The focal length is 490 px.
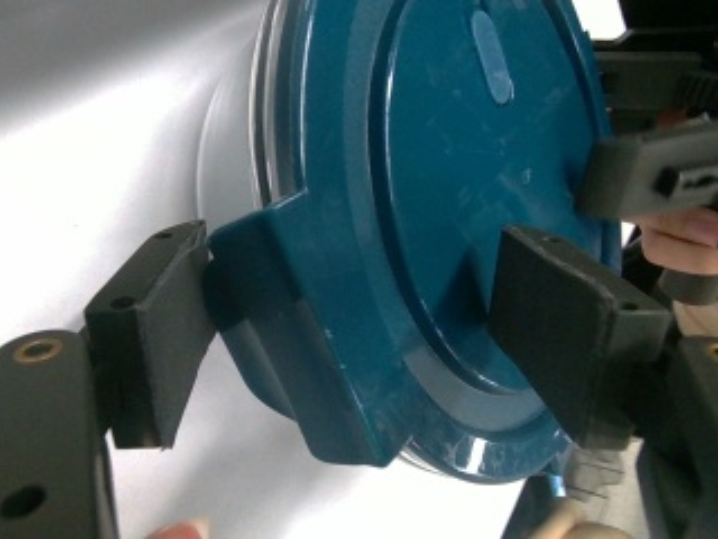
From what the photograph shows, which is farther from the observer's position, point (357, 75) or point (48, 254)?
point (48, 254)

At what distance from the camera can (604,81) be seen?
0.19 metres

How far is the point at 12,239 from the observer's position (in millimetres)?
102

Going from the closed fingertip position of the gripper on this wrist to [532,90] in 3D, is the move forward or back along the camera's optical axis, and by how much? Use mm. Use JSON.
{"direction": "forward", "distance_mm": 22}

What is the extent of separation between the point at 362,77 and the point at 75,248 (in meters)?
0.08

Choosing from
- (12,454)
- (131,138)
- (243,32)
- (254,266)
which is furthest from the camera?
(243,32)

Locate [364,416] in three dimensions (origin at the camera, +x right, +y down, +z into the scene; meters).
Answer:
(0.001, 0.022, 0.073)

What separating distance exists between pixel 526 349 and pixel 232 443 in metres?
0.09

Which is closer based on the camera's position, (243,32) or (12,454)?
(12,454)

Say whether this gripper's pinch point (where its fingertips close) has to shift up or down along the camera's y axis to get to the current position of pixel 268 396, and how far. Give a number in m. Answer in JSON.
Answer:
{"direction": "down", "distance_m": 0.028}

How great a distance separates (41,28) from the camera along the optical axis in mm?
109

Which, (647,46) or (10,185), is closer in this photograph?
(10,185)

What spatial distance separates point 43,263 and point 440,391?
0.304 feet

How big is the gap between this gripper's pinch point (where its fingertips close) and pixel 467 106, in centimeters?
4.1

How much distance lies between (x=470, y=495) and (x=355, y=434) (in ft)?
0.57

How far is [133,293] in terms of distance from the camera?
0.07 m

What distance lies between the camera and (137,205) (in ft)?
0.41

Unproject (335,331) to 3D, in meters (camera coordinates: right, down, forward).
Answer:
(-0.004, 0.009, 0.070)

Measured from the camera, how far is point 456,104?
0.343 feet

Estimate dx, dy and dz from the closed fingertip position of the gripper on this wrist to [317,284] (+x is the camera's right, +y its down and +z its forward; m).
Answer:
(-0.002, 0.007, -0.039)

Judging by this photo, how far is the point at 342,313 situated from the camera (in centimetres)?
7.2

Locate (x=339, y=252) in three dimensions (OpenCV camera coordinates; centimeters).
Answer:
(-0.3, -0.2, 7.2)

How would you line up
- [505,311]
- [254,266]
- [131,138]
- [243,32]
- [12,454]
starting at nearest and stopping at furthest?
[12,454]
[254,266]
[505,311]
[131,138]
[243,32]

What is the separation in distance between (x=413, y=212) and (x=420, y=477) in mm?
145

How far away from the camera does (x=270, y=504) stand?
147 mm

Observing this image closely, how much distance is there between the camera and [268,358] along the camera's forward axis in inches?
3.12

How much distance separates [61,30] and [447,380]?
0.398 feet
